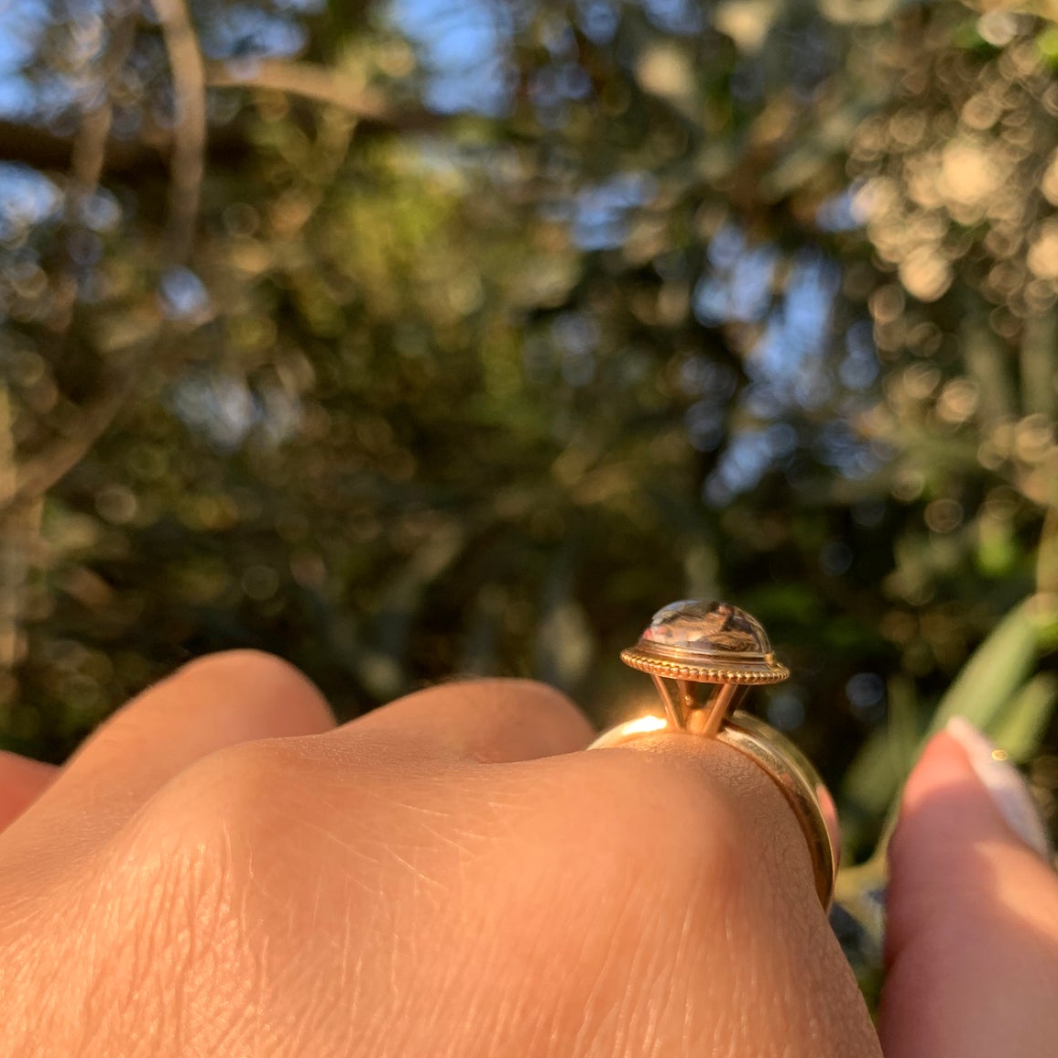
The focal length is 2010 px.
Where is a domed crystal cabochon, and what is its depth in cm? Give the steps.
Pixel: (707, 646)
Edges: (640, 637), (785, 667)
Apparent span = √((785 - 640)² + (667 - 637)²) = 148 px
True span ≈ 1.1 cm
Depth = focal length × true span / apparent span = 2010 × 1.1 / 148 = 14.9 cm
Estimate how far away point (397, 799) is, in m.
0.133
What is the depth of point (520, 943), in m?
0.123
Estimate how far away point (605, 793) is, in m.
0.130
